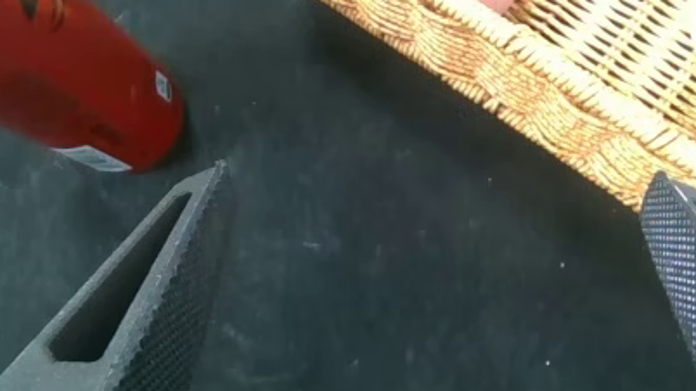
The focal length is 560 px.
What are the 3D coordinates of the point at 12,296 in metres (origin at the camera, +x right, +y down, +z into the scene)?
(-0.149, 0.046, 0.262)

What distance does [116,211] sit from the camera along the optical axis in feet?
0.863

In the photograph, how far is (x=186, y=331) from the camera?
9.7 centimetres

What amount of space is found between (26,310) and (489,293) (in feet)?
0.667

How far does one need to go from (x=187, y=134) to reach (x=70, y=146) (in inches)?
2.15

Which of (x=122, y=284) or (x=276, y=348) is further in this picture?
(x=276, y=348)

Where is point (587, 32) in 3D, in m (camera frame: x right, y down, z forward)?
(0.105, -0.072, 0.240)

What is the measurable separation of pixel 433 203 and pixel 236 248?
0.088 meters

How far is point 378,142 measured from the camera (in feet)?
0.817

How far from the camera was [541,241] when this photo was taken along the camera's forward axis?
8.92 inches

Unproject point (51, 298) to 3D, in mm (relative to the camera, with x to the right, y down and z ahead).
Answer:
(-131, 46, 259)

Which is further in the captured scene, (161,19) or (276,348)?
(161,19)

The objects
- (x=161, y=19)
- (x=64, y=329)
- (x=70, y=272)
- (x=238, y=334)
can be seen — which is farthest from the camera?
(x=161, y=19)

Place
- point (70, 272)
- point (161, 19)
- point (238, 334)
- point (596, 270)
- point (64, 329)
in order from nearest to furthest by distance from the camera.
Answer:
point (64, 329), point (596, 270), point (238, 334), point (70, 272), point (161, 19)

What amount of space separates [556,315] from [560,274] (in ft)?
0.055

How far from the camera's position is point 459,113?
246mm

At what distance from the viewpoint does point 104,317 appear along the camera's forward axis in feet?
0.286

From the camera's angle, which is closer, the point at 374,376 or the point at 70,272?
the point at 374,376

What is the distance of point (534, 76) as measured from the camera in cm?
19.0

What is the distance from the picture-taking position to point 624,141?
0.183m

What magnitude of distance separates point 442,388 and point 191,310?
0.486ft

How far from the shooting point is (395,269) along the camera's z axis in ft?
0.769

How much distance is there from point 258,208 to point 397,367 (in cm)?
9.1
